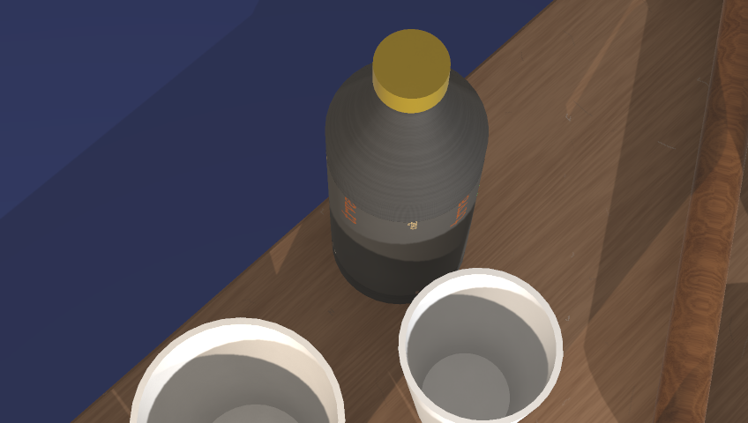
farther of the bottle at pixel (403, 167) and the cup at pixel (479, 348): the cup
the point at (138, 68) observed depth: 149.1cm
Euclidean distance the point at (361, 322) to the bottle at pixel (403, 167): 16.0cm
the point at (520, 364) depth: 65.9cm
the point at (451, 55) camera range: 149.9cm
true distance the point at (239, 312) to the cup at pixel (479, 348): 12.4cm
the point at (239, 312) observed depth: 70.4cm
